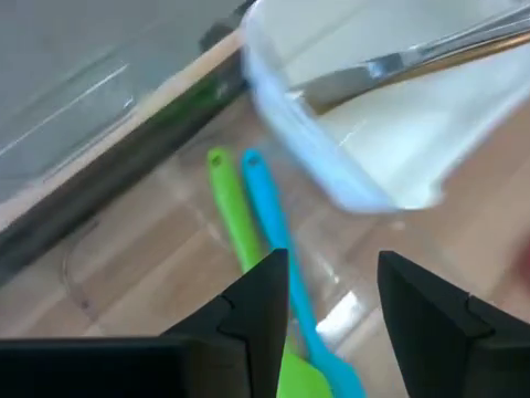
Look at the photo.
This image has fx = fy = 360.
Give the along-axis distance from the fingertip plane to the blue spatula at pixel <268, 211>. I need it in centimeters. 12.1 cm ahead.
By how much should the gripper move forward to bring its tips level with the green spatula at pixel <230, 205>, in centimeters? Roughly 11.9 cm ahead of the tips.
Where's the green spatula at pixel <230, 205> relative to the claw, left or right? Left, no doubt.
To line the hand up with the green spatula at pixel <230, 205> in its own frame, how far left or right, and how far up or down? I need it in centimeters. Move 5.7 cm to the left and 2.5 cm down.
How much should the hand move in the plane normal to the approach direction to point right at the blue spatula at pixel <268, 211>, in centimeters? In the gripper frame, pointing the fingers straight at the blue spatula at pixel <268, 211> calls for a shift of 3.2 cm to the left and 3.0 cm down.
